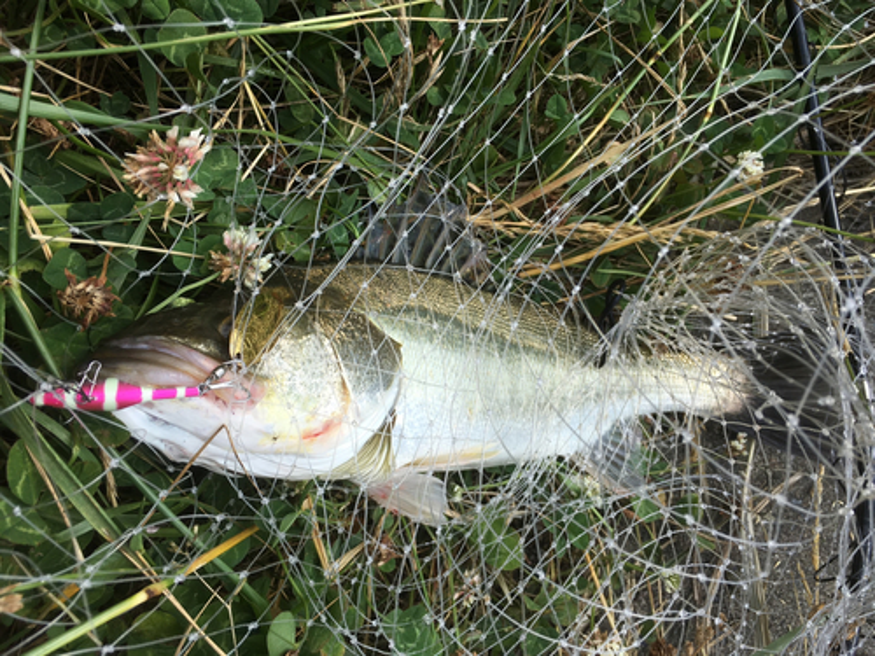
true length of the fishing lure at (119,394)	6.4 cm.
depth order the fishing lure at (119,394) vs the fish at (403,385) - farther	The fish.
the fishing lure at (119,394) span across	0.9 cm.
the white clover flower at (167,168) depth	27.6 cm.
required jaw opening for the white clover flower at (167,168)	2.8 cm.
